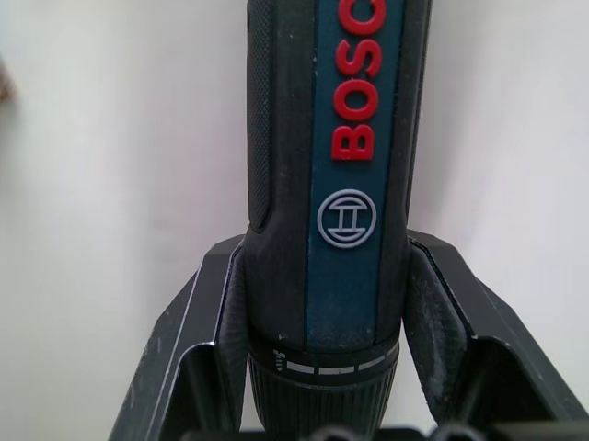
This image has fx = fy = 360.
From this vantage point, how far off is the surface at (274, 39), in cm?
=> 6.2 cm
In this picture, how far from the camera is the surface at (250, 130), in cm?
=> 7.0 cm
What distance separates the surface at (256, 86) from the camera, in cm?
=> 6.6 cm
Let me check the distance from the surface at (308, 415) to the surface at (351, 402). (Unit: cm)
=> 1.0 cm
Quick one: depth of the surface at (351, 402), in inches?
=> 3.2 in
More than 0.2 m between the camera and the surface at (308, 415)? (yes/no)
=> No
